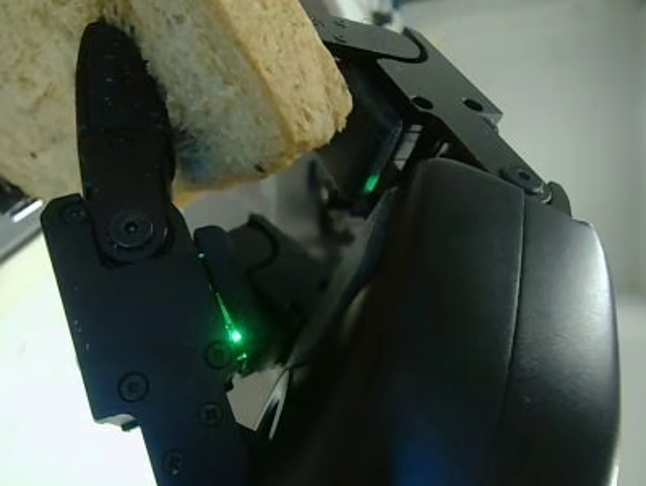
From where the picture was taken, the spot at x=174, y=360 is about 71 mm away.
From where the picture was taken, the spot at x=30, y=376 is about 374 mm away.
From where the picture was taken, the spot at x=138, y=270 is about 74 mm away.
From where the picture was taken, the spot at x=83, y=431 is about 429 mm away.
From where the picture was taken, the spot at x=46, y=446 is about 386 mm away.
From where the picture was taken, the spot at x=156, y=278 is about 74 mm away.
